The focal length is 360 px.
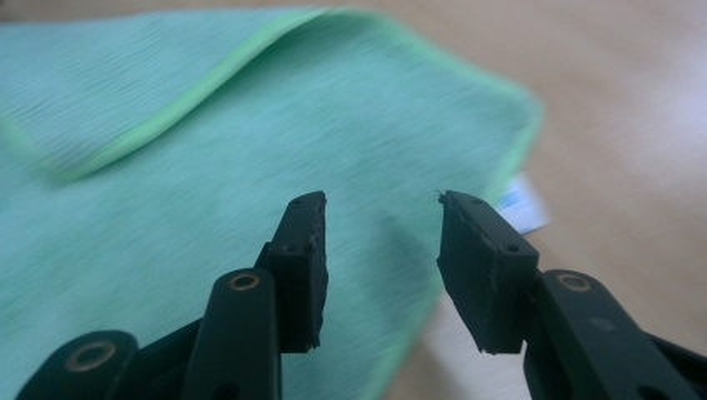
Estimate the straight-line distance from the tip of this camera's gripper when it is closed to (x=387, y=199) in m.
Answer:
0.017

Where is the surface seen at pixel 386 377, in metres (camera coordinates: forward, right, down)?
(0.094, 0.009, 0.047)

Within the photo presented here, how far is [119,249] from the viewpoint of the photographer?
119 mm

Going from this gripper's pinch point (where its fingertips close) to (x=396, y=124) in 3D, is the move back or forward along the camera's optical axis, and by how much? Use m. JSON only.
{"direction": "forward", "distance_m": 0.039}

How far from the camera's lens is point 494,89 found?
6.44 inches

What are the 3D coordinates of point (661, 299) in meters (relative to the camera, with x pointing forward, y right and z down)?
(0.125, 0.107, 0.035)

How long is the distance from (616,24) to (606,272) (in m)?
0.131

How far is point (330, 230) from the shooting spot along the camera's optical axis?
0.120 meters

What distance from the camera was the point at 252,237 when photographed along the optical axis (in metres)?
0.120

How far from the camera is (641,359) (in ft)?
0.166

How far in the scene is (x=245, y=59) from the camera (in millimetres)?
163

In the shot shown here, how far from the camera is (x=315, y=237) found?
80 mm

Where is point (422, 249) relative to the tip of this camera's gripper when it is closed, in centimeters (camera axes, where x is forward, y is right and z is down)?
(0.2, 1.3, 0.9)

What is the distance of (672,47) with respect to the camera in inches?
6.80

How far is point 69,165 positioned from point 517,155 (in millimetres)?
179

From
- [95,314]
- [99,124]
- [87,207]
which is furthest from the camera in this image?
[99,124]

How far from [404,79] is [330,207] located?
7.8 cm

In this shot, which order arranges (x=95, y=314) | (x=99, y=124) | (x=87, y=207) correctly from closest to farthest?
1. (x=95, y=314)
2. (x=87, y=207)
3. (x=99, y=124)

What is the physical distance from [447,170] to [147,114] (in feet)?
0.418

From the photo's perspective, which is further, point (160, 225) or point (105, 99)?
point (105, 99)

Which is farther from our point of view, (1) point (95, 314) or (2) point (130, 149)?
(2) point (130, 149)

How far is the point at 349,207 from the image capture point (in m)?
0.126

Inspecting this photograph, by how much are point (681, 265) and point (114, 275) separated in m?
0.194

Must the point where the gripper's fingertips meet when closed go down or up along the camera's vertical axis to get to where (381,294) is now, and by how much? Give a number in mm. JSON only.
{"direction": "down", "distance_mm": 21}

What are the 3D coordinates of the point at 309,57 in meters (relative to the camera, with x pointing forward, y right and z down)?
(0.170, -0.021, -0.067)

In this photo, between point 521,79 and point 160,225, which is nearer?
point 160,225
